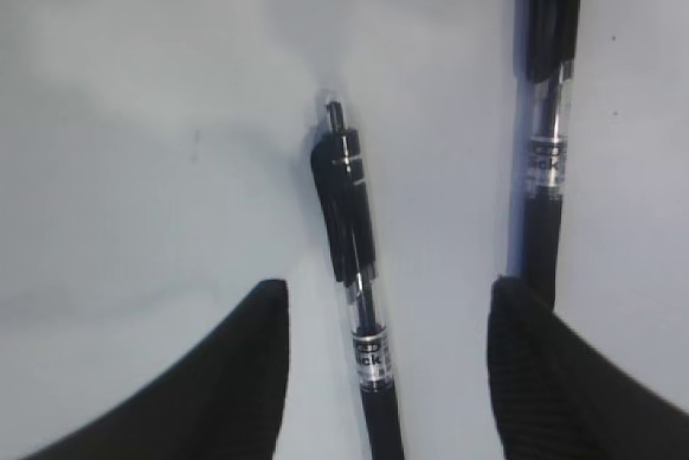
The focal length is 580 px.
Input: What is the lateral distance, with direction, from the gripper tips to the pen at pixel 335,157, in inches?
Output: Centering the tool tip on the pen at pixel 335,157 calls for a sideways translation of 0.6 inches left.
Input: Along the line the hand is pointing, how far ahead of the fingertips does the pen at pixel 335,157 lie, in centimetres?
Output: Only counting the approach direction, the pen at pixel 335,157 is forward of the fingertip plane by 6.4 centimetres.
